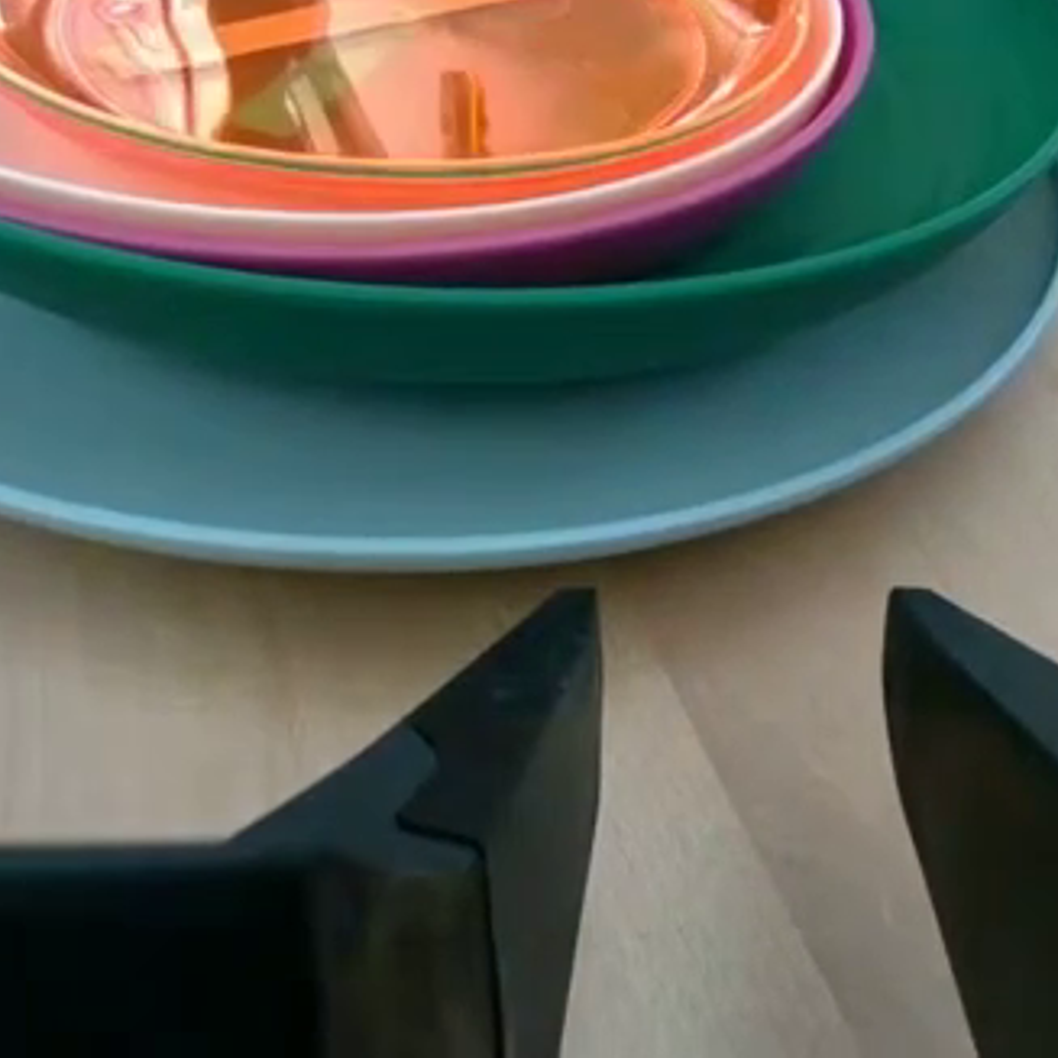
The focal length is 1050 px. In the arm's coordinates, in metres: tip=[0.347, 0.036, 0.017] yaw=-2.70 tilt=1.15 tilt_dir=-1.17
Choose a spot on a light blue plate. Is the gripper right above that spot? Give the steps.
Light blue plate: pixel (4, 409)
Where the gripper would land: (711, 797)
Error right in the image ≈ -0.102 m
Error up in the image ≈ 0.047 m
Image right, in the arm's axes = (cos(yaw), sin(yaw)) = (cos(-2.70), sin(-2.70)) = (-0.904, -0.427)
Image up, in the arm's axes = (-sin(yaw), cos(yaw)) = (0.427, -0.904)
Move = error right × image right + error up × image up = -0.102 × (-0.904, -0.427) + 0.047 × (0.427, -0.904) = (0.112, 0.001) m
New position = tip + move = (0.347, 0.036) + (0.112, 0.001) = (0.459, 0.037) m
Length of the move = √(0.112² + 0.001²) = 0.112 m
Lined up (within 0.02 m)? 0.112 ≥ 0.02, so no
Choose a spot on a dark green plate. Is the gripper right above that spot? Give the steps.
Dark green plate: pixel (959, 131)
Where the gripper would land: (711, 797)
Error right in the image ≈ 0.052 m
Error up in the image ≈ 0.134 m
Image right, in the arm's axes = (cos(yaw), sin(yaw)) = (cos(-2.70), sin(-2.70)) = (-0.904, -0.427)
Image up, in the arm's axes = (-sin(yaw), cos(yaw)) = (0.427, -0.904)
Move = error right × image right + error up × image up = 0.052 × (-0.904, -0.427) + 0.134 × (0.427, -0.904) = (0.010, -0.143) m
New position = tip + move = (0.347, 0.036) + (0.010, -0.143) = (0.357, -0.107) m
Length of the move = √(0.010² + (-0.143)²) = 0.143 m
Lined up (within 0.02 m)? 0.143 ≥ 0.02, so no
